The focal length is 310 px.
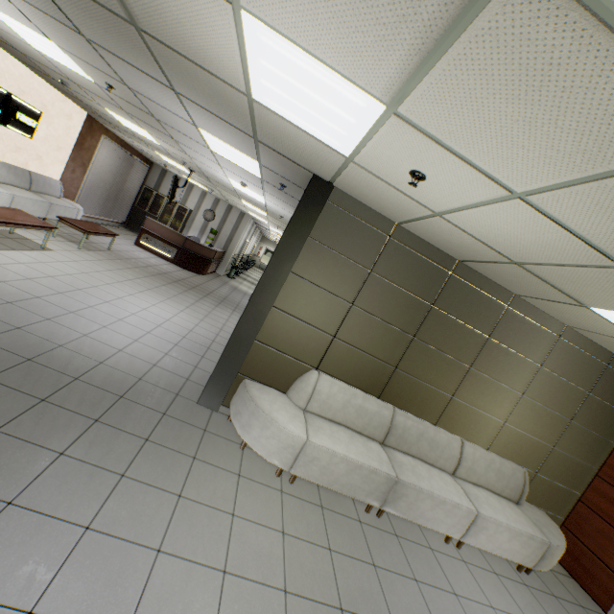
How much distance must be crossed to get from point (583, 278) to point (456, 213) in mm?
1239

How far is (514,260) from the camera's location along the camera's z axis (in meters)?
3.10

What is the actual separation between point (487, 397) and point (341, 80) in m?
4.57

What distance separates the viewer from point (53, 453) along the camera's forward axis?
2.44 meters

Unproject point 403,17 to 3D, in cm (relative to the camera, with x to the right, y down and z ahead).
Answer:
(39, -116, 123)

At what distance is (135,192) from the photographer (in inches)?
543

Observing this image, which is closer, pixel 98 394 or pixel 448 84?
pixel 448 84

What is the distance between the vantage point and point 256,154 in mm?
4215

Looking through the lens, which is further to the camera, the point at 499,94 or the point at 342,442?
the point at 342,442

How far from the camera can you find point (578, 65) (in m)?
1.07

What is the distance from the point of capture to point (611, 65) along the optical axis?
3.35ft

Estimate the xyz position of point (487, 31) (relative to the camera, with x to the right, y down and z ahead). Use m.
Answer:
(0.66, -1.00, 1.12)

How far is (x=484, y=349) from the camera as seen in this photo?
4.41m

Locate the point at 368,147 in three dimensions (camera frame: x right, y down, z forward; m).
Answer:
(0.48, -1.25, 2.40)

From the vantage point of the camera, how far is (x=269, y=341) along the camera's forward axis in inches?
159

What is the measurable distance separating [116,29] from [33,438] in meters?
3.53

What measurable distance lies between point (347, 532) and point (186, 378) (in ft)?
9.42

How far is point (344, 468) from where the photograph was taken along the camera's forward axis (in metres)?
3.49

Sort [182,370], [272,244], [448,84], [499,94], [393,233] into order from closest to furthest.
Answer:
[499,94], [448,84], [393,233], [182,370], [272,244]

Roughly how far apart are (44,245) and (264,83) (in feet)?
22.2

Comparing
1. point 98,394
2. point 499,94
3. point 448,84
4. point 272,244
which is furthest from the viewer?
point 272,244

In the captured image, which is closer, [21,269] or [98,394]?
[98,394]

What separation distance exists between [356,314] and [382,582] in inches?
109
